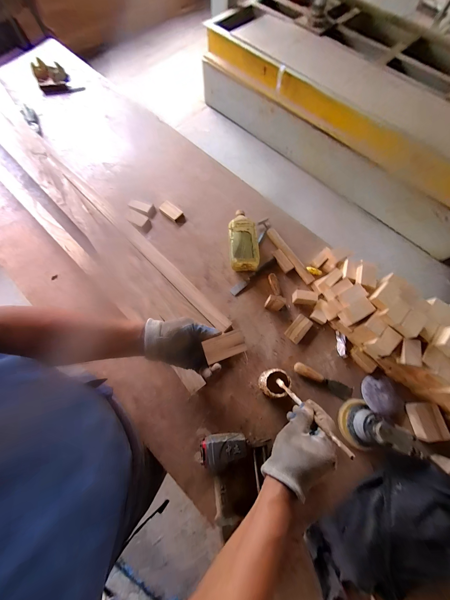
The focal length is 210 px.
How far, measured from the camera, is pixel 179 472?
518 millimetres

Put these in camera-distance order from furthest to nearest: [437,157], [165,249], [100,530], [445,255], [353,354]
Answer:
[445,255] → [437,157] → [165,249] → [353,354] → [100,530]

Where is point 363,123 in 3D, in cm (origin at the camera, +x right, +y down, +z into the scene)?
(85.5, -108.6, 131.6)

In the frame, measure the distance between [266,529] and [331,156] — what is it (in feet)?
6.384

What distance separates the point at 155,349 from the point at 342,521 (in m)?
0.563

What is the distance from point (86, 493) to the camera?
0.223 metres

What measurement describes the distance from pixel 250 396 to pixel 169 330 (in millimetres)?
329

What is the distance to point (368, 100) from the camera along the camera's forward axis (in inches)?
53.61

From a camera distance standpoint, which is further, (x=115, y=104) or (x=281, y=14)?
(x=281, y=14)

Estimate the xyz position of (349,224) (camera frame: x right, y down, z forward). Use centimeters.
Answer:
(93.9, -57.1, 160.6)

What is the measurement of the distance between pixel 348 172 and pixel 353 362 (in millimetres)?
1481

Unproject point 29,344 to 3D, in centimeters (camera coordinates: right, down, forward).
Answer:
(-29.1, 6.6, 31.8)

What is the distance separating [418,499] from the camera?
1.493 ft

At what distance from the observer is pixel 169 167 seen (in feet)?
2.633

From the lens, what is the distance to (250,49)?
1.450 meters

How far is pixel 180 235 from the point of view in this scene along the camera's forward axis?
2.448 ft

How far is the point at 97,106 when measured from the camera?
935 mm

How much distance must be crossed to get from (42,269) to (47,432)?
0.651 meters

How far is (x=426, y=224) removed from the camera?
1.340m

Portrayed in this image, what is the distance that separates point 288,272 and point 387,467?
1.862 ft

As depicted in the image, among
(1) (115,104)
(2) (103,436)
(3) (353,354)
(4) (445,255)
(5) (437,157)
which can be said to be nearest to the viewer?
(2) (103,436)

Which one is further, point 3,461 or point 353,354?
point 353,354

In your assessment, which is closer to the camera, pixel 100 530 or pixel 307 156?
pixel 100 530
